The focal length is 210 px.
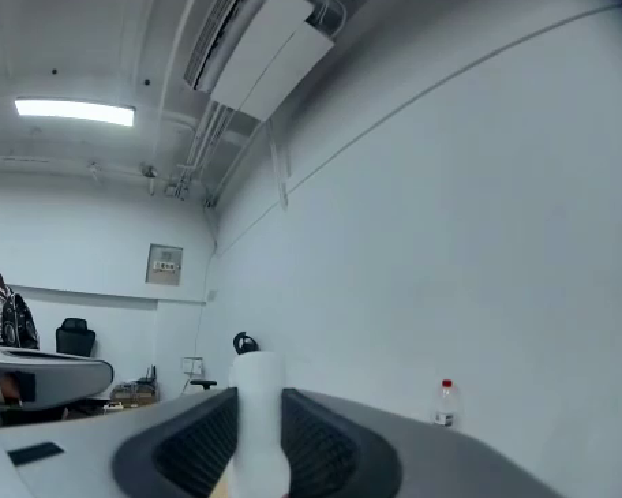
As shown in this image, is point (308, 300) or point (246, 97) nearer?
point (308, 300)

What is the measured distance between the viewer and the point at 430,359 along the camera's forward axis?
65.5 centimetres

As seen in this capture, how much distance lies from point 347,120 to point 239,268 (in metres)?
1.616

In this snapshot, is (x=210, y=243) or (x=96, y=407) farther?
(x=210, y=243)

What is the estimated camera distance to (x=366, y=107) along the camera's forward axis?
1170mm

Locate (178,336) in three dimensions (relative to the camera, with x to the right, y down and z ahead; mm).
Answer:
(-1764, 1148, 2208)

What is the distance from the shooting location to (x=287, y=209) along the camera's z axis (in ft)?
5.197

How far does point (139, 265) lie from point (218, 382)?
1.868 metres

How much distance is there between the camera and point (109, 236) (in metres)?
1.948

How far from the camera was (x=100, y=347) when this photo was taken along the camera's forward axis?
4.895ft

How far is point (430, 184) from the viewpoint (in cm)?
82.0

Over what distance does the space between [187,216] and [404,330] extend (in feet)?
10.297

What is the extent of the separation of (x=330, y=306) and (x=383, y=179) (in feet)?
2.221

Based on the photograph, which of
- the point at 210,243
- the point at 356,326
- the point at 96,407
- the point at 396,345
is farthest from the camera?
the point at 210,243

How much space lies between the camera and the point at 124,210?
2176 millimetres

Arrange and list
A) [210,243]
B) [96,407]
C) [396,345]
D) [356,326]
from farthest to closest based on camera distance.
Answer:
1. [210,243]
2. [96,407]
3. [356,326]
4. [396,345]

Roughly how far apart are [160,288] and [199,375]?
1350 millimetres

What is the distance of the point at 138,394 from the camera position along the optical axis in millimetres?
1460

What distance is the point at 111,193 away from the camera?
6.880ft

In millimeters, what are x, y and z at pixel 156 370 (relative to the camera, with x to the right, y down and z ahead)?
(-1966, 1545, 1867)

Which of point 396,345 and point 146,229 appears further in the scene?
point 146,229

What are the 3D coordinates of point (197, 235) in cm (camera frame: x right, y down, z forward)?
(-169.5, -25.5, 281.6)

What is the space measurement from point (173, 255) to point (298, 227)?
210.8cm
